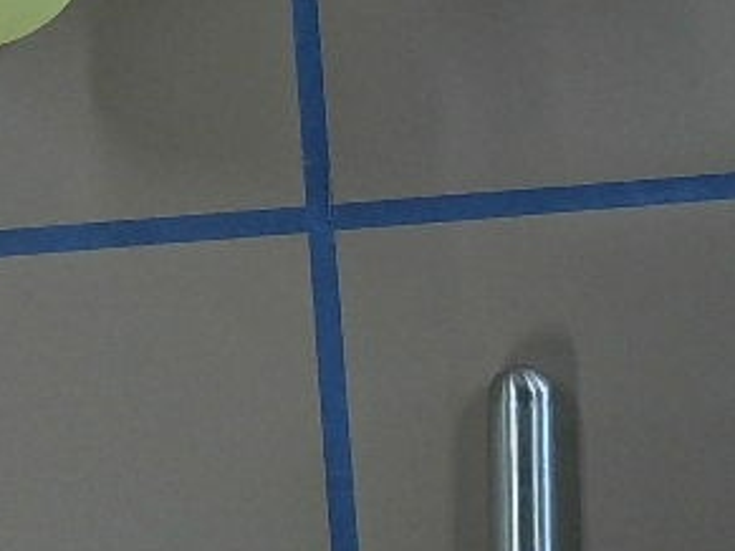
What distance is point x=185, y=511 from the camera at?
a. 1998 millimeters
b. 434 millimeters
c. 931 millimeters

b

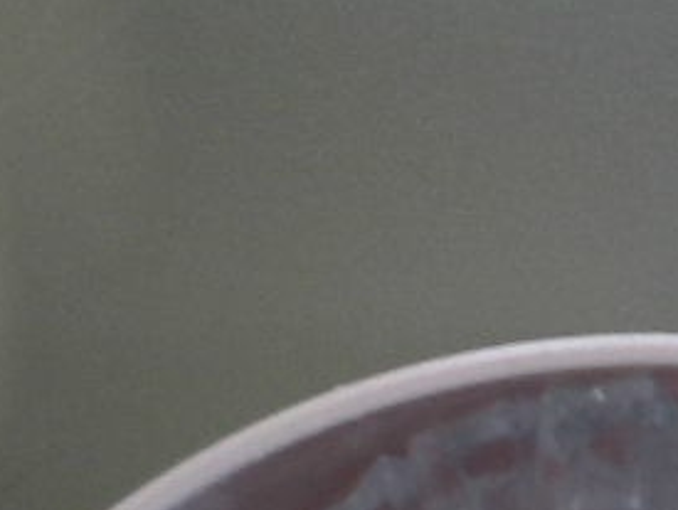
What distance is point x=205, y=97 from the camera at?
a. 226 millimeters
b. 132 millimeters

a

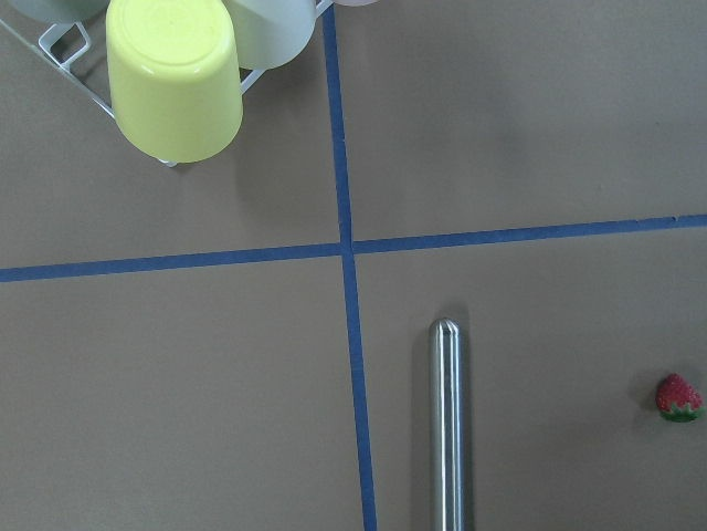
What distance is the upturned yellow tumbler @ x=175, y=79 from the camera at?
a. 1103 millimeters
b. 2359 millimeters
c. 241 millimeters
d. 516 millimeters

c

